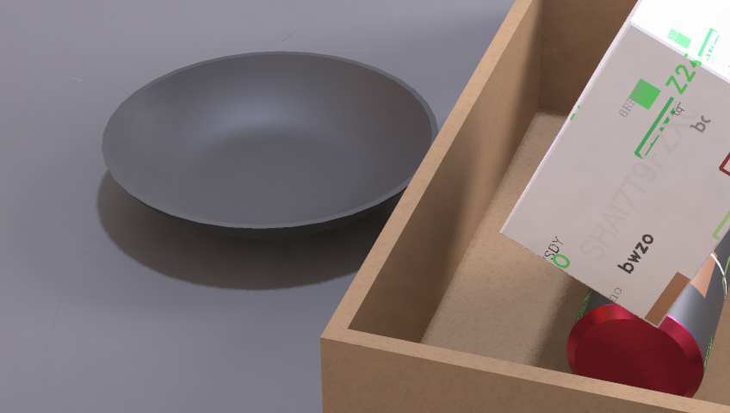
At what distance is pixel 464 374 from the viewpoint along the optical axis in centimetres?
59.5

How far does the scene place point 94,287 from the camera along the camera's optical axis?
2.488 feet

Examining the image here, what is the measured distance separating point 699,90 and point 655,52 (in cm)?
1.9

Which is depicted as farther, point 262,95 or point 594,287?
point 262,95

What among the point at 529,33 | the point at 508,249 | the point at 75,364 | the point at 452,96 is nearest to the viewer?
the point at 75,364

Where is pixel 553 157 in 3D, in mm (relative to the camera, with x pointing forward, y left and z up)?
(602, -65, 17)

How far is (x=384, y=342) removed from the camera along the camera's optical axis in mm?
604

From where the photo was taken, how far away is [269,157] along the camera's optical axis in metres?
0.84

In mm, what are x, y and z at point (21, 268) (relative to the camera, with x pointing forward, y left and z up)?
(771, 152, -27)

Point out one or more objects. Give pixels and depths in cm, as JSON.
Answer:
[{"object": "bowl", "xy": [269, 143], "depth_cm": 84.8}]

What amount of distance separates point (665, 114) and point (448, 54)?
354 millimetres

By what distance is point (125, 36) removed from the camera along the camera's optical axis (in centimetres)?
94.8

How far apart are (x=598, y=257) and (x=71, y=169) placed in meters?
0.32

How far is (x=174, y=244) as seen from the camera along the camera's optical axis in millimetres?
785

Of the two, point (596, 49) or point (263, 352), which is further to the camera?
point (596, 49)

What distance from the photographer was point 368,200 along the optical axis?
31.37 inches

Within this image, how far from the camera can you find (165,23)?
0.96 metres

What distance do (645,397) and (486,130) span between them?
21.9 centimetres
